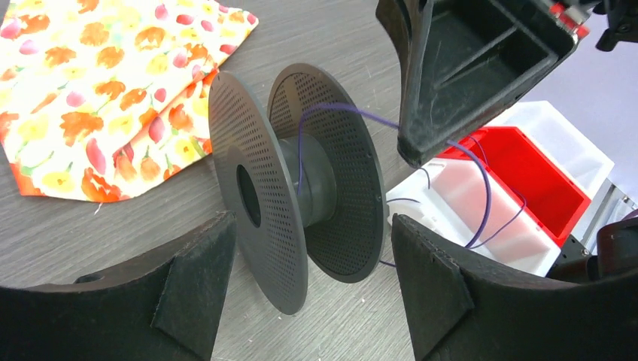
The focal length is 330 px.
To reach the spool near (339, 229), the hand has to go right.
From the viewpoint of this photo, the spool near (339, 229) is 11 inches away.
